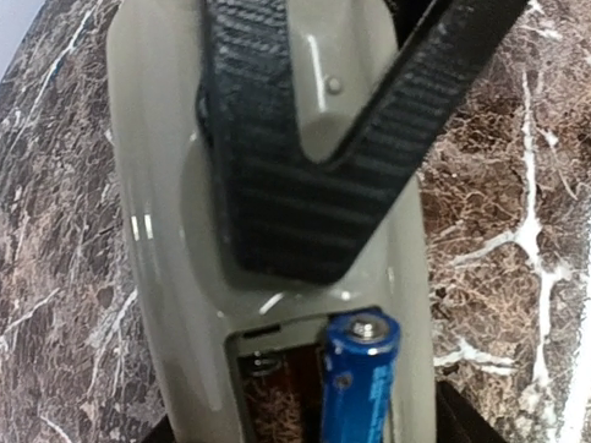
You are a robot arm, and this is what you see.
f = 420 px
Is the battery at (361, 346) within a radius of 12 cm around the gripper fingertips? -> Yes.
